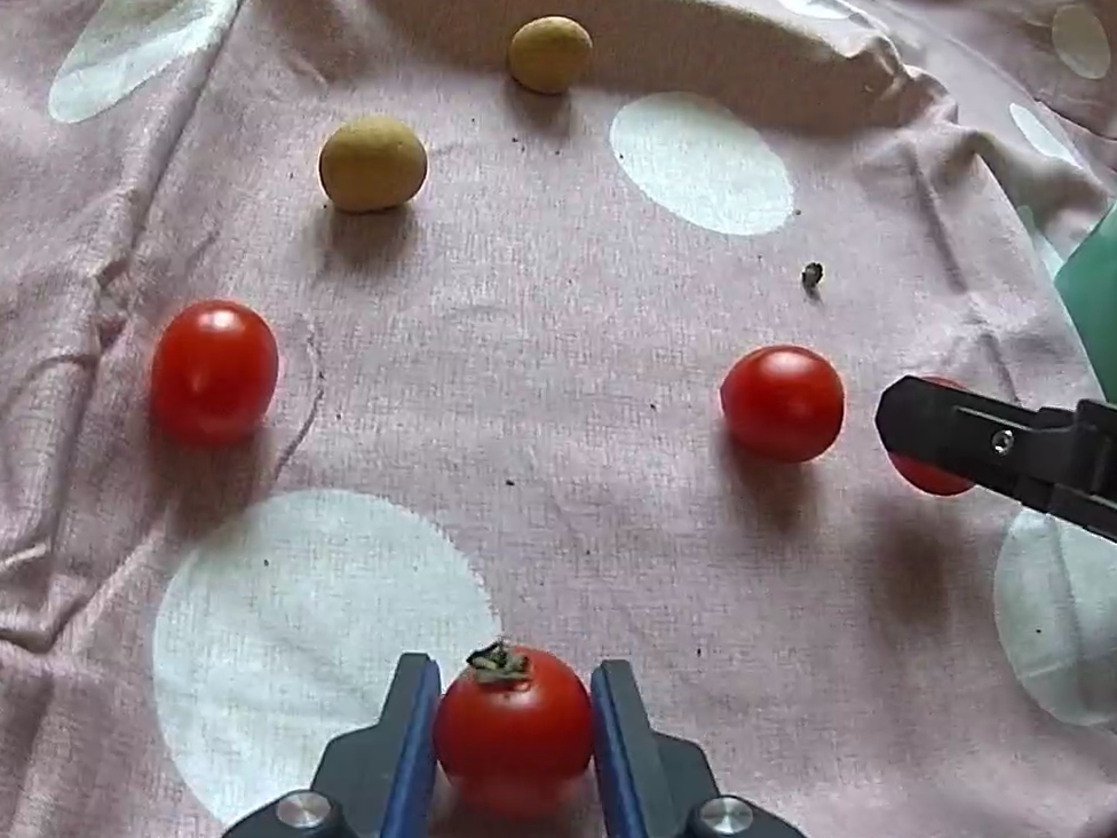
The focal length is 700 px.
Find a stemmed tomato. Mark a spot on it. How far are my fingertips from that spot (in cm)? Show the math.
Where the fingertips would meet: pixel (520, 689), depth ~ 13.1 cm
Stemmed tomato: pixel (514, 730), depth ~ 10.4 cm
Forward = object depth - fingertip depth = 10.4 - 13.1 = -2.7 cm
Right of the fingertips ~ -0.1 cm
Down from the fingertips ~ 0.0 cm
Distance = sqrt(forward**2 + right**2 + down**2) = sqrt((-2.7)**2 + (-0.1)**2 + 0.0**2) = 2.7 cm
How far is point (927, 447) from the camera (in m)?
0.13
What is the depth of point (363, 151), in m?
0.15
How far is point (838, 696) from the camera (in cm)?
14.2
